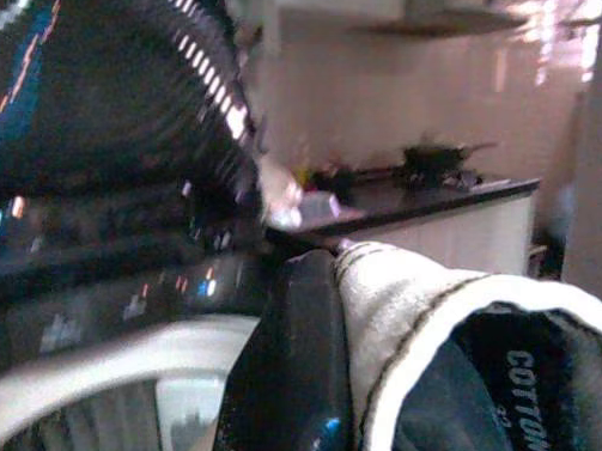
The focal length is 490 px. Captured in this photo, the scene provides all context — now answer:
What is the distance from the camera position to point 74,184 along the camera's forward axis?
502 millimetres

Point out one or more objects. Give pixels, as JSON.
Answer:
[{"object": "dark kitchen counter", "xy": [411, 196]}]

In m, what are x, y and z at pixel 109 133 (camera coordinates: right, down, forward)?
(-0.200, -0.096, 0.505)

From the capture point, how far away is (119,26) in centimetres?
51.0

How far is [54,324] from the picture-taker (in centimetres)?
50.3

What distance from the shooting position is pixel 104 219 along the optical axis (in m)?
0.528

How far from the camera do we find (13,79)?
0.460 m

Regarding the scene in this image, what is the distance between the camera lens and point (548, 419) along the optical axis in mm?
72

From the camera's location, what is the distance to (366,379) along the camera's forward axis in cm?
6.0

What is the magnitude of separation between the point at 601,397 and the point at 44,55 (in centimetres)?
53.4

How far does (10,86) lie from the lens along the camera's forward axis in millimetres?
458

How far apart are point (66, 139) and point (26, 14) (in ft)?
0.402

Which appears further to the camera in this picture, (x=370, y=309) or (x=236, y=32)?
(x=236, y=32)

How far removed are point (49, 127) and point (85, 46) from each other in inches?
3.60

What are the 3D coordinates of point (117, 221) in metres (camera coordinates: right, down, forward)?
(-0.203, -0.004, 0.537)

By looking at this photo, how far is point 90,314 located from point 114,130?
0.647ft

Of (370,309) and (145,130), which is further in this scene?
(145,130)
